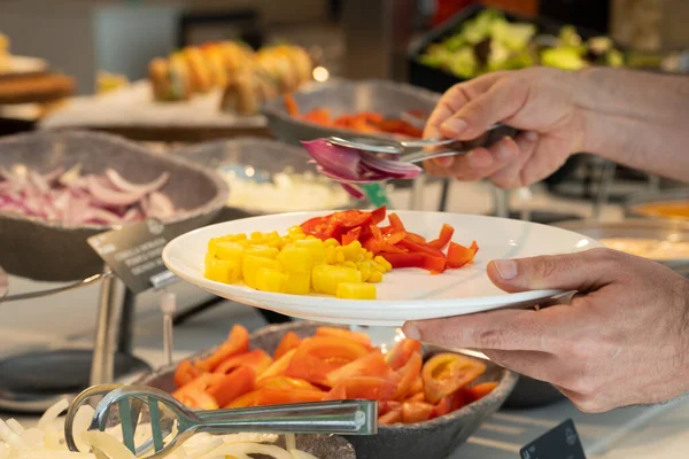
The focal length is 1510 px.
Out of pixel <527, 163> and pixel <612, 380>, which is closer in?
Pixel <612, 380>
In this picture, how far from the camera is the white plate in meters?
0.887 m
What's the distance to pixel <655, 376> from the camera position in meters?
0.888 m
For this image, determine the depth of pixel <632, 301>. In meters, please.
0.870 m
